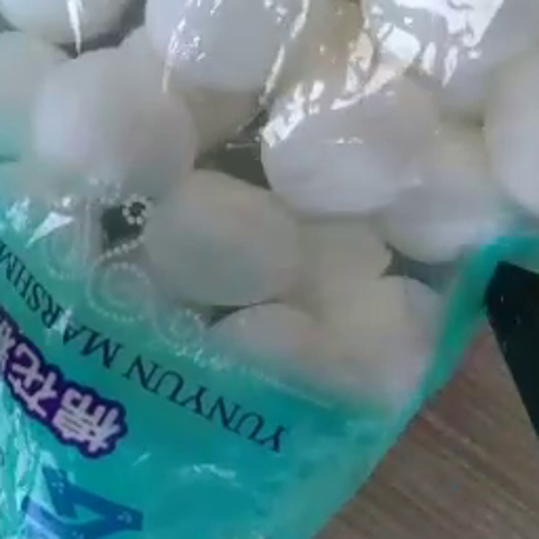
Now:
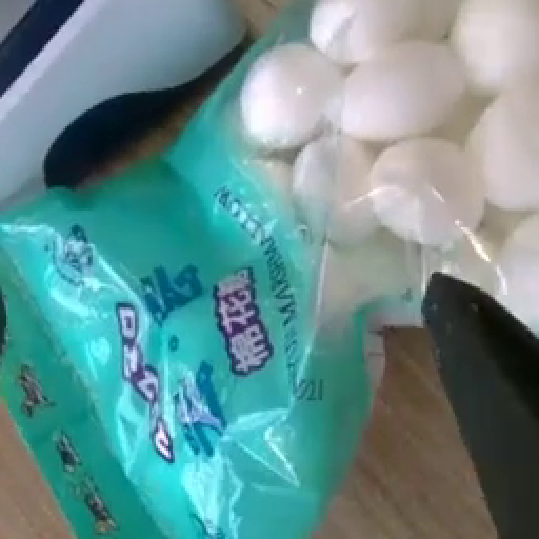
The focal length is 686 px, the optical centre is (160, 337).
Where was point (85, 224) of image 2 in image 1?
moved
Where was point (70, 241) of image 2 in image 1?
moved
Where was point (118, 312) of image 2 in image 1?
moved
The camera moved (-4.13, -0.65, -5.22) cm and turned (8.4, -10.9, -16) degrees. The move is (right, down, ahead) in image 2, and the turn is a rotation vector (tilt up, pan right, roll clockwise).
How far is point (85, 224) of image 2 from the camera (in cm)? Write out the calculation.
In image 1: it moved, so can't triangulate
Depth by eye ≈ 18.7 cm
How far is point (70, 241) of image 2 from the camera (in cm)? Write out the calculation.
In image 1: it moved, so can't triangulate
Depth by eye ≈ 18.9 cm
